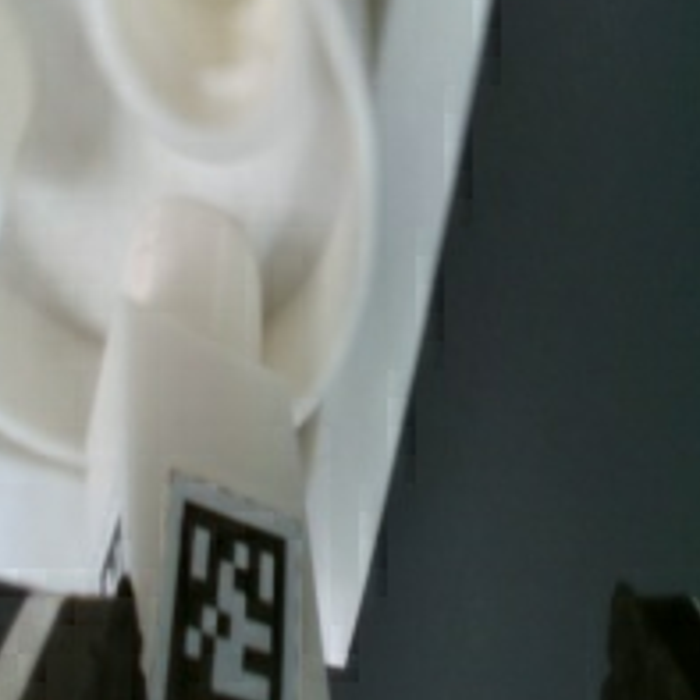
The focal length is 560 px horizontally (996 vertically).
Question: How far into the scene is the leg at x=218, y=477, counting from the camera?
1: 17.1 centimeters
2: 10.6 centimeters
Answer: 2

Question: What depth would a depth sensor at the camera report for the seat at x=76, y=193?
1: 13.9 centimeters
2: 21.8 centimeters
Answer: 1

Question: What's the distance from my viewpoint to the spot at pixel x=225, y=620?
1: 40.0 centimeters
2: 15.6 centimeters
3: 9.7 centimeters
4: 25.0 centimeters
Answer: 3

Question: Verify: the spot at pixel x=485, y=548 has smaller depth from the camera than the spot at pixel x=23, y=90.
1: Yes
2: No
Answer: 2

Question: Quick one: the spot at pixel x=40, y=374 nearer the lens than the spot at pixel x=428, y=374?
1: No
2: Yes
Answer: 2

